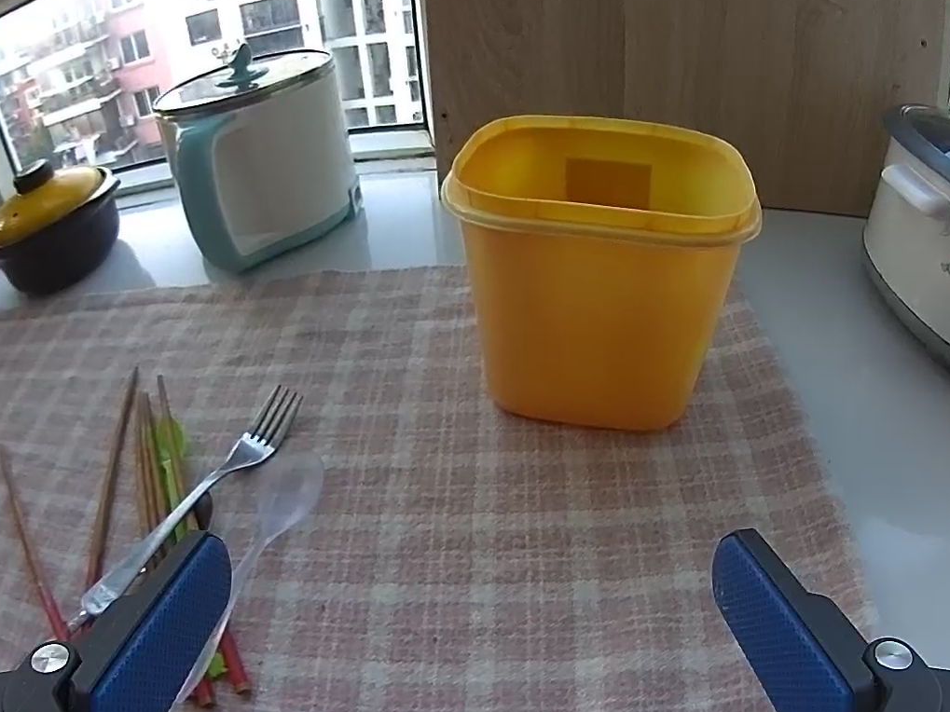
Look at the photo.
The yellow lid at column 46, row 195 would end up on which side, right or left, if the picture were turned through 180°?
Right.
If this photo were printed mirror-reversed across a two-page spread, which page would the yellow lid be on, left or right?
Right.
